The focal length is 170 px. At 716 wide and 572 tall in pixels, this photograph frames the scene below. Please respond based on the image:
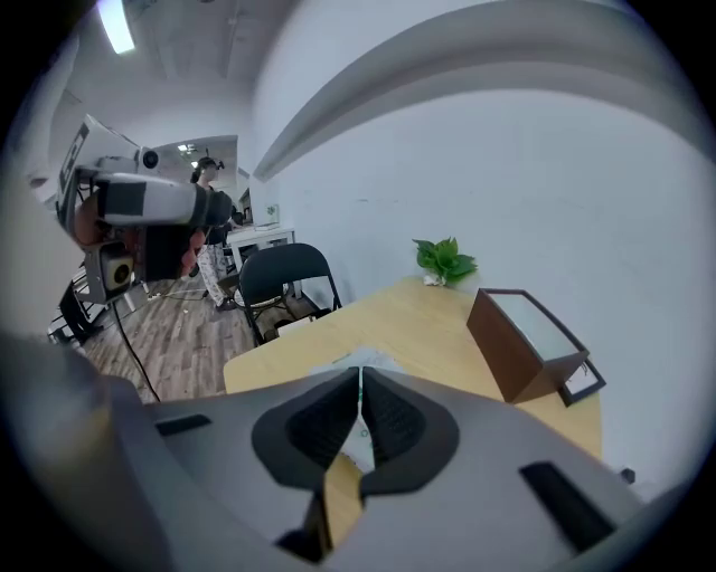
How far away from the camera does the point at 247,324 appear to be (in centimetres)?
145.4

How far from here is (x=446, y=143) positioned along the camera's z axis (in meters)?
0.384

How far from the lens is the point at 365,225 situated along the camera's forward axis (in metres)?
0.773

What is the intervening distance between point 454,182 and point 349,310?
47.7 centimetres

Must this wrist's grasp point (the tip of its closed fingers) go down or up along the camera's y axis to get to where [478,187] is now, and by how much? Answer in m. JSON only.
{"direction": "up", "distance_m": 0.323}

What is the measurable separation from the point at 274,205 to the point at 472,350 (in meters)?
2.225

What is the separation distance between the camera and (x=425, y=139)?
0.424m

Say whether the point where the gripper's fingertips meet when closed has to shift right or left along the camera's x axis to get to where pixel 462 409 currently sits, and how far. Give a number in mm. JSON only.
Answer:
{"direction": "right", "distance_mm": 47}

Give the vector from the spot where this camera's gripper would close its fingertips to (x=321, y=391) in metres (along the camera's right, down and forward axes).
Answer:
(-0.013, 0.000, -0.031)

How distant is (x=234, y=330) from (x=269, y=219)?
1.329 m

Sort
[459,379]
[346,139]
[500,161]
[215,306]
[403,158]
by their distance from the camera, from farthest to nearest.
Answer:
[215,306] → [346,139] → [403,158] → [500,161] → [459,379]

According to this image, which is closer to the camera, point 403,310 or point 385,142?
point 403,310

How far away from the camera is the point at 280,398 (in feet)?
0.200

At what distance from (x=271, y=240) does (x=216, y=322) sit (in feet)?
3.519

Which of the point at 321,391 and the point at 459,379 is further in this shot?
the point at 459,379

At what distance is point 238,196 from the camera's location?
391.8 centimetres

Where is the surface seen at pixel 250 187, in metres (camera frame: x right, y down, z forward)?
(-1.839, -1.619, 2.260)

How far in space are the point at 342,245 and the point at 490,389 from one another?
35.92 inches

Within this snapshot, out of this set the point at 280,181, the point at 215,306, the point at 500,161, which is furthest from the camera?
the point at 215,306

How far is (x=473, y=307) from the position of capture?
0.332m

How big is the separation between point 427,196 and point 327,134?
74.9 cm

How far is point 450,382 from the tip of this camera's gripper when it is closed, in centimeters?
23.0

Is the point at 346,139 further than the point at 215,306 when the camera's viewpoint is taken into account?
No

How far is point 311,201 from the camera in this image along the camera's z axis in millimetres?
1110

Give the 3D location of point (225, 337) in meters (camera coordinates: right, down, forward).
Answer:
(-1.257, 0.487, 1.277)

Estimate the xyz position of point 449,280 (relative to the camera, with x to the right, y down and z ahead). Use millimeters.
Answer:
(278, -14, 505)

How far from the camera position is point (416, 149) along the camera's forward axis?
461mm
